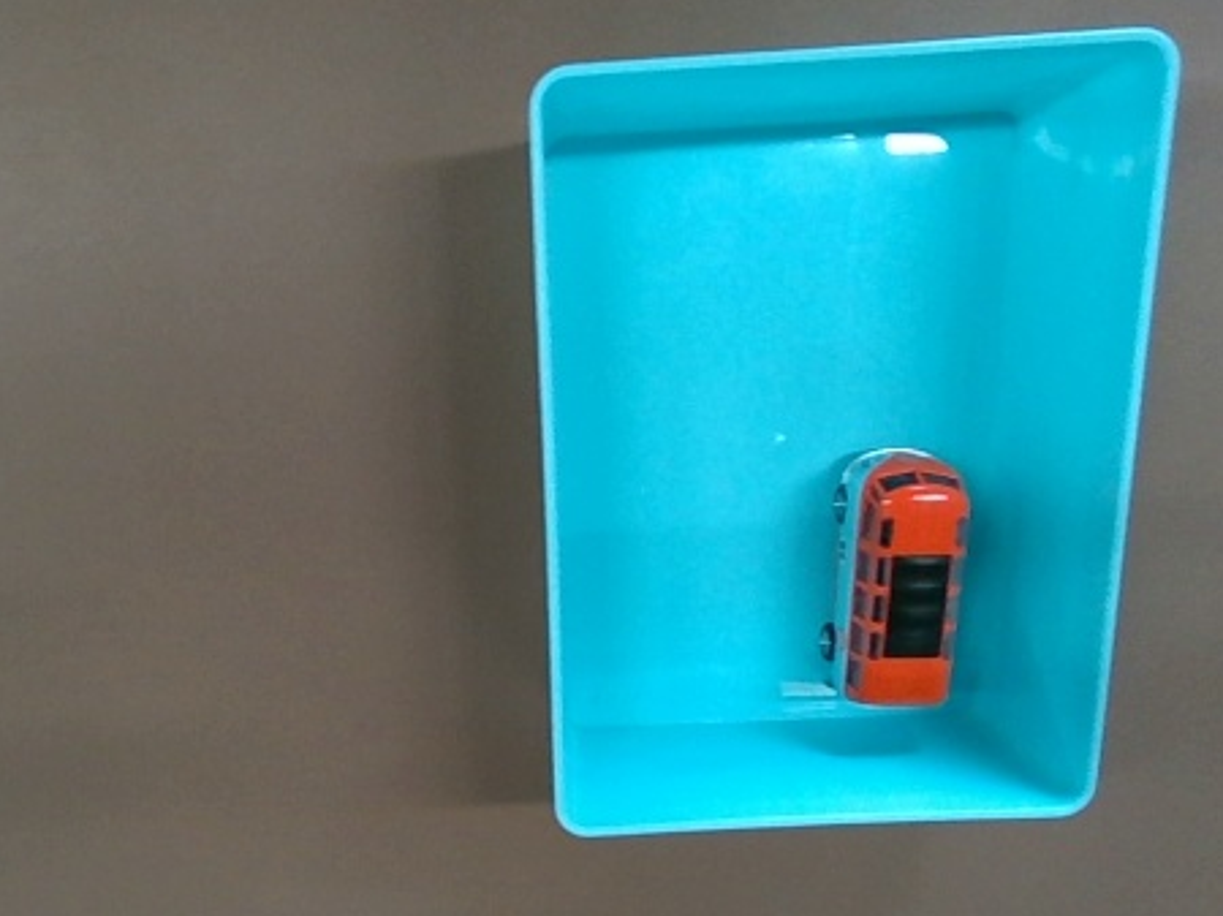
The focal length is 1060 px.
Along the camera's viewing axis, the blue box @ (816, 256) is 50 cm out.
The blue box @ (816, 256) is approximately 26 cm in width.
